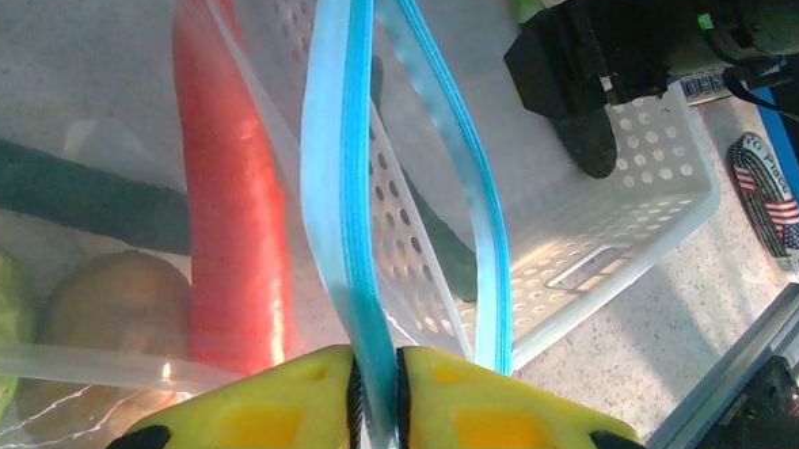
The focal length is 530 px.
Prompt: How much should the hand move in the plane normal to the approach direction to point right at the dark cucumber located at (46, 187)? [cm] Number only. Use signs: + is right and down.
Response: (-15.6, 4.2)

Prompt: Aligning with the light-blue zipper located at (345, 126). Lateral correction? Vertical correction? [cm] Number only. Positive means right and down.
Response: (-0.6, -3.9)

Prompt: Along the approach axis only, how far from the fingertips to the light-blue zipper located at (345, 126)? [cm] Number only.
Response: 1.9

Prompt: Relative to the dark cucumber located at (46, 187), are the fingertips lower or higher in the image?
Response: Lower.

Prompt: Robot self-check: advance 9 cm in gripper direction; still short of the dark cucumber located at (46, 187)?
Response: Yes.

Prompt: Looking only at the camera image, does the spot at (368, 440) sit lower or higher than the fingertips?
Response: Lower.

